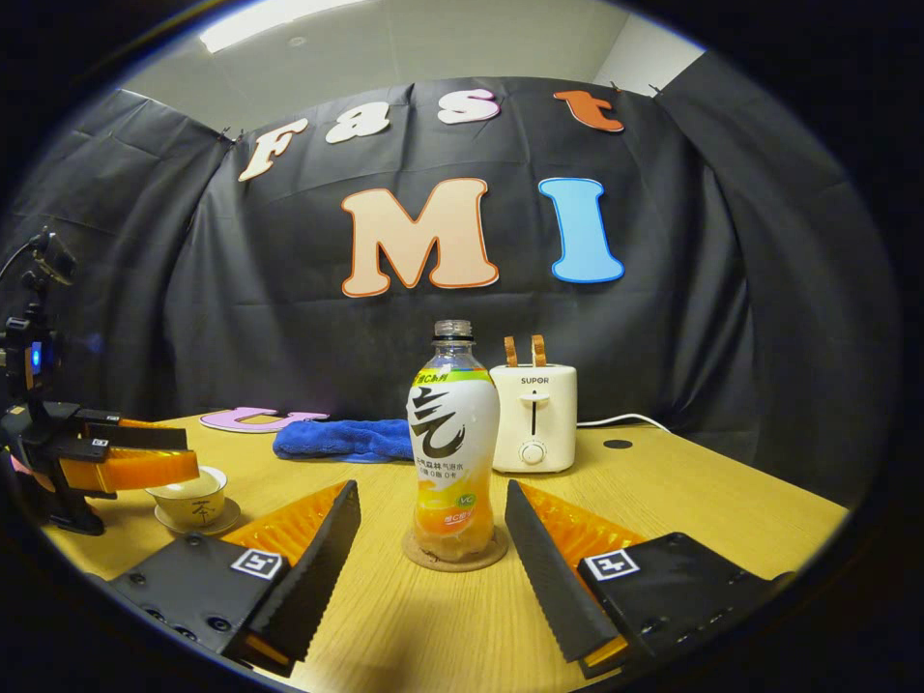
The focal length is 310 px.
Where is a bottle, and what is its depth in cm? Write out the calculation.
Location: (454, 401)
Edge pixels: (411, 440), (495, 440)
Size in pixels = 495 - 411 = 84 px
Real size ~ 5.9 cm
Depth = focal length * real size / size in pixels = 310 * 5.9 / 84 = 21.8 cm
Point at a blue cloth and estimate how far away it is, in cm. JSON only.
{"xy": [356, 440], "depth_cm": 49.6}
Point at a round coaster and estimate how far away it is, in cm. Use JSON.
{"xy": [476, 561], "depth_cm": 20.4}
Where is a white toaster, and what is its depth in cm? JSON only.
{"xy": [536, 440], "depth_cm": 42.0}
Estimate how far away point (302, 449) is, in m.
0.453
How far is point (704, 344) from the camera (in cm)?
57.8
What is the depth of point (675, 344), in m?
0.615
